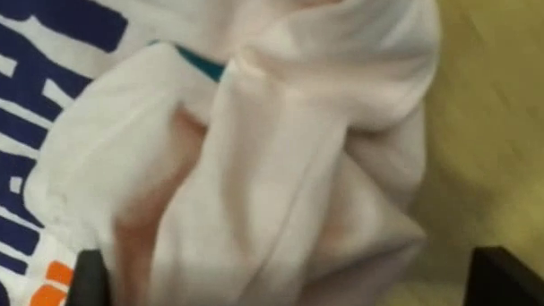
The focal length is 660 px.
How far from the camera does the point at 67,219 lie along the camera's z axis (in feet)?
0.527

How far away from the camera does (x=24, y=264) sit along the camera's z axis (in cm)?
20.2

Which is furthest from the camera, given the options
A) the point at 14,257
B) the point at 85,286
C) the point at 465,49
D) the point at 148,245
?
the point at 14,257

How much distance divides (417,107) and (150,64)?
6.6 centimetres

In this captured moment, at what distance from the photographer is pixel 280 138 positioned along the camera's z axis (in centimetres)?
15.1

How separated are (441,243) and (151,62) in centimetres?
10.4

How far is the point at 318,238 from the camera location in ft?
0.496

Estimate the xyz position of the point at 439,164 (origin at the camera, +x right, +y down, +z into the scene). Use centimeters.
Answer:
(4.6, 0.4, 19.1)

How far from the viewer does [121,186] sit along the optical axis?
15.3cm

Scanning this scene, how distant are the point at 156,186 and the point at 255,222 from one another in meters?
0.027

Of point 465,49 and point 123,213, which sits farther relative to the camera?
point 465,49

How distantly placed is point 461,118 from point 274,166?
0.061 metres

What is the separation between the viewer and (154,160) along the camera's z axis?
0.156 m

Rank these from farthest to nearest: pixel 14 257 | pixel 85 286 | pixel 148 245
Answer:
pixel 14 257 → pixel 148 245 → pixel 85 286

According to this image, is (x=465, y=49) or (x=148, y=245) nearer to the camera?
(x=148, y=245)

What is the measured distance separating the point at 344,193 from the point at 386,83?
0.027 metres

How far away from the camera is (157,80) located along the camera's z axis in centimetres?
16.3

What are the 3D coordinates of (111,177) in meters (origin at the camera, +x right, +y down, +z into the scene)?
(-0.038, 0.006, 0.154)

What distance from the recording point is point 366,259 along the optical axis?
0.547ft

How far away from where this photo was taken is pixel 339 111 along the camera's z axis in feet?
0.510

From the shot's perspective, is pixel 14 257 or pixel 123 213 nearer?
pixel 123 213

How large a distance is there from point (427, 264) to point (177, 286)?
0.100 meters

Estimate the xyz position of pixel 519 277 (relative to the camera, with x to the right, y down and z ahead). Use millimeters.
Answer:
(52, 27, 148)
